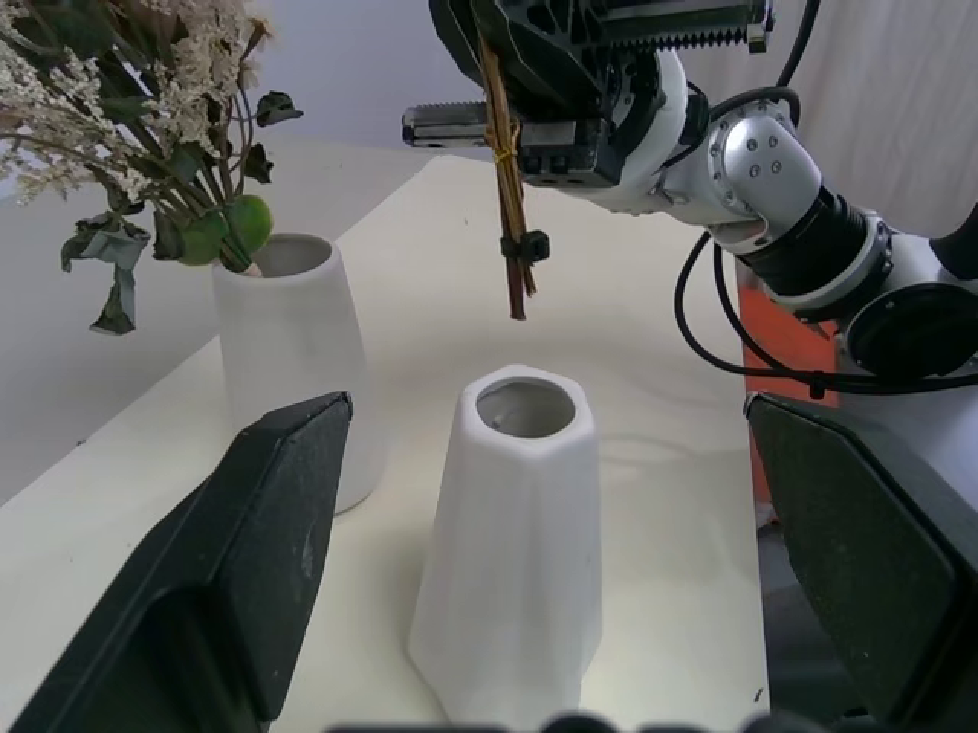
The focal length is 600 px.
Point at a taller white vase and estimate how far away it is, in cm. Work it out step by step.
Pixel: (291, 359)
Edges: (226, 390), (365, 362)
Apparent size = sqrt((365 - 226)**2 + (390 - 362)**2) = 142 px
True size ~ 6.6 cm
Distance = focal length * true size / apparent size = 600 * 6.6 / 142 = 27.9 cm
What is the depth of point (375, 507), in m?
0.325
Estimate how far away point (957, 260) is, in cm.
29.1
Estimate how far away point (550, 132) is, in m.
0.196
